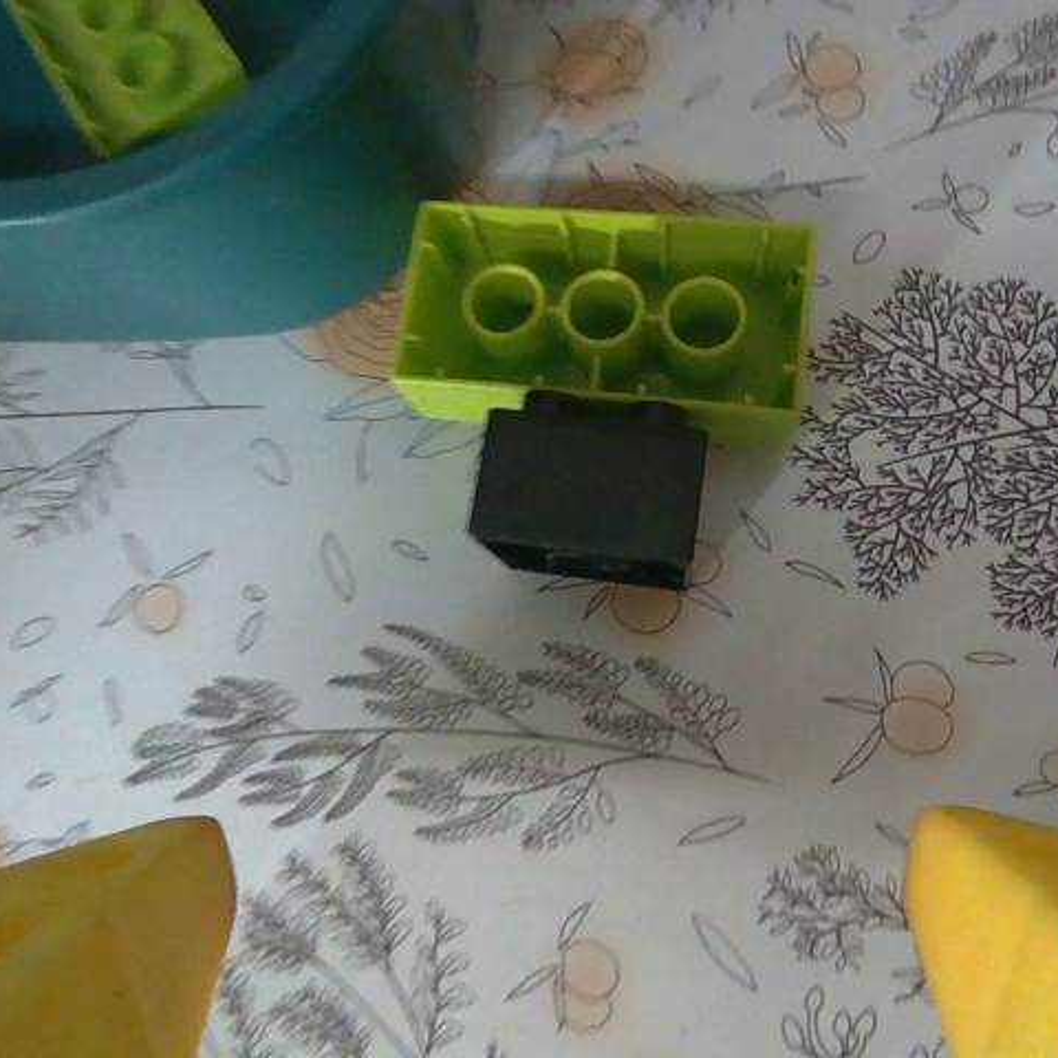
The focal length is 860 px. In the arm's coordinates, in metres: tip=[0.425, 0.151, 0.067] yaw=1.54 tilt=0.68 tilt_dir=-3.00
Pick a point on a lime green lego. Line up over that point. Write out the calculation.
Lime green lego: at (585, 303)
Going straight down, the gripper lands at: (610, 813)
Error right in the image: about 0.001 m
Error up in the image: about 0.081 m
Image right, in the arm's axes = (cos(yaw), sin(yaw)) = (cos(1.54), sin(1.54)) = (0.031, 1.000)
Image up, in the arm's axes = (-sin(yaw), cos(yaw)) = (-1.000, 0.031)
Move = error right * image right + error up * image up = 0.001 * (0.031, 1.000) + 0.081 * (-1.000, 0.031) = (-0.081, 0.004) m
Goal = tip + move = (0.425, 0.151) + (-0.081, 0.004) = (0.344, 0.155) m
Length of the move = sqrt((-0.081)^2 + 0.004^2) = 0.081 m
Lined up before moving (within 0.02 m)? 0.081 >= 0.02, so no
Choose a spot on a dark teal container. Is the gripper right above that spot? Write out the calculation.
Dark teal container: at (261, 219)
Going straight down, the gripper lands at: (610, 813)
Error right in the image: about -0.043 m
Error up in the image: about 0.084 m
Image right, in the arm's axes = (cos(yaw), sin(yaw)) = (cos(1.54), sin(1.54)) = (0.031, 1.000)
Image up, in the arm's axes = (-sin(yaw), cos(yaw)) = (-1.000, 0.031)
Move = error right * image right + error up * image up = -0.043 * (0.031, 1.000) + 0.084 * (-1.000, 0.031) = (-0.085, -0.040) m
Goal = tip + move = (0.425, 0.151) + (-0.085, -0.040) = (0.340, 0.111) m
Length of the move = sqrt((-0.085)^2 + (-0.040)^2) = 0.094 m
Lined up (within 0.02 m)? 0.094 >= 0.02, so no
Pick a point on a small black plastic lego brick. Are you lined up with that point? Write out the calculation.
Small black plastic lego brick: at (589, 483)
Going straight down, the gripper lands at: (610, 813)
Error right in the image: about 0.002 m
Error up in the image: about 0.047 m
Image right, in the arm's axes = (cos(yaw), sin(yaw)) = (cos(1.54), sin(1.54)) = (0.031, 1.000)
Image up, in the arm's axes = (-sin(yaw), cos(yaw)) = (-1.000, 0.031)
Move = error right * image right + error up * image up = 0.002 * (0.031, 1.000) + 0.047 * (-1.000, 0.031) = (-0.047, 0.003) m
Goal = tip + move = (0.425, 0.151) + (-0.047, 0.003) = (0.378, 0.154) m
Length of the move = sqrt((-0.047)^2 + 0.003^2) = 0.047 m
Lined up (within 0.02 m)? 0.047 >= 0.02, so no
